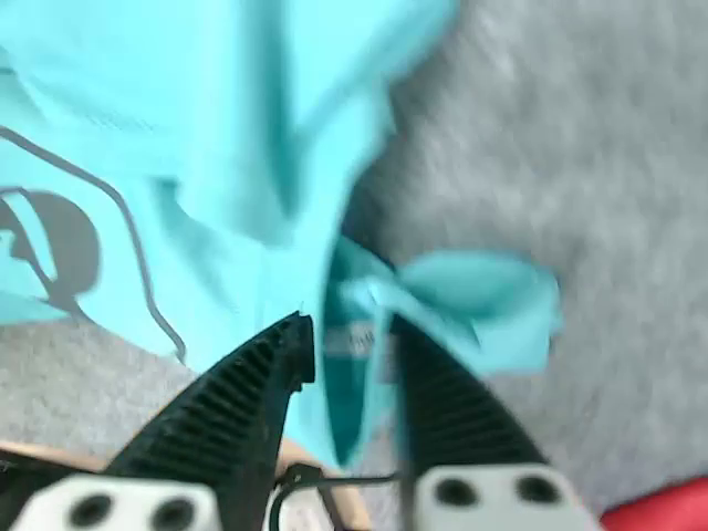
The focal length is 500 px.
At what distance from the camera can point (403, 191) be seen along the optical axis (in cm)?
17.9

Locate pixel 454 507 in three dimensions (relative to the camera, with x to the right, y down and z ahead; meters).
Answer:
(0.015, 0.036, 0.073)

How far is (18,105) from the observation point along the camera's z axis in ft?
0.569

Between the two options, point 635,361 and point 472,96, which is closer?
point 472,96

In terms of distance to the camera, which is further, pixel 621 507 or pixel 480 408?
pixel 621 507

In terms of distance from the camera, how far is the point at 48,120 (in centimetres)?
17.5

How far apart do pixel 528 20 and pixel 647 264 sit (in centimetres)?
10.0

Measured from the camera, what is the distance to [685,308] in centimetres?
19.4

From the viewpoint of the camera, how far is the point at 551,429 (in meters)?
0.237

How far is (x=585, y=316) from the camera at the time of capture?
0.201 meters

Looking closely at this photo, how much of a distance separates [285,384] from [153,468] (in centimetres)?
3.7

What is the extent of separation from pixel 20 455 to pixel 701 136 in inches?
13.96

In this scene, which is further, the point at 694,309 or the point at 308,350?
the point at 694,309

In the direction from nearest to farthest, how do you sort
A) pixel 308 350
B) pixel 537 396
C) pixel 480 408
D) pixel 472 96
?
pixel 480 408 < pixel 308 350 < pixel 472 96 < pixel 537 396

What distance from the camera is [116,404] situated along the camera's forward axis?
0.256 meters

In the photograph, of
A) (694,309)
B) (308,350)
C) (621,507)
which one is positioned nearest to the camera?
(308,350)

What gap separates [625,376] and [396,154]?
141 mm

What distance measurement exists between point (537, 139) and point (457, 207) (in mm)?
34

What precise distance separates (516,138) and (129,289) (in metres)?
0.159

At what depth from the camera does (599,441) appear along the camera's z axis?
0.239 metres

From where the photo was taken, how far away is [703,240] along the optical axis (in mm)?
178

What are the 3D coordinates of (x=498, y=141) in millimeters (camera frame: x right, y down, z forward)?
(49, -39, 165)

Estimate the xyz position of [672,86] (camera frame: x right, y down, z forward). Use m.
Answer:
(0.097, -0.052, 0.151)
